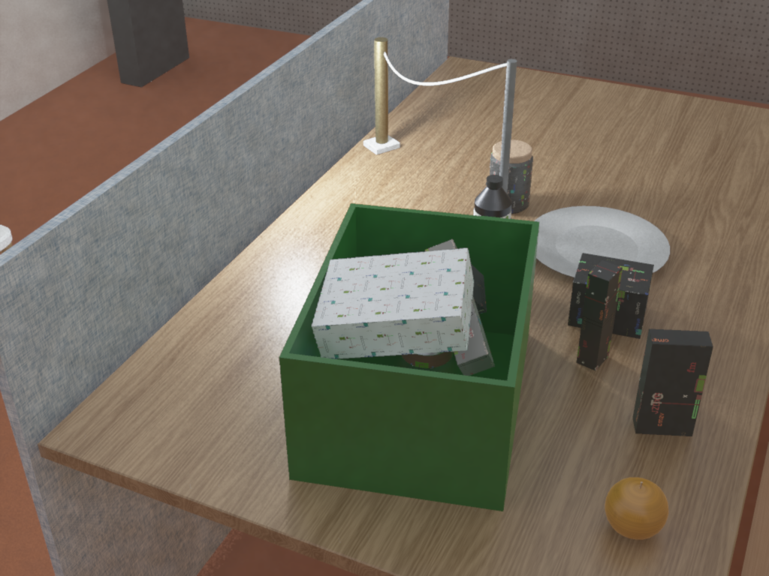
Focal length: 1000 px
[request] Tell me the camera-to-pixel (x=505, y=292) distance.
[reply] The distance from the camera to pixel (x=505, y=292) is 1.61 m.
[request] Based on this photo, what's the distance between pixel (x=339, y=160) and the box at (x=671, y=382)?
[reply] The straight-line distance between pixel (x=339, y=160) and the box at (x=671, y=382) is 1.01 m.
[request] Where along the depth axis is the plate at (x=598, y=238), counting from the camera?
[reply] The plate at (x=598, y=238) sits 1.91 m from the camera.
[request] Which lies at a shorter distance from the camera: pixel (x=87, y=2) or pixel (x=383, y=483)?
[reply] Comparing how far pixel (x=87, y=2) and pixel (x=383, y=483) are from the camera, the nearer is pixel (x=383, y=483).
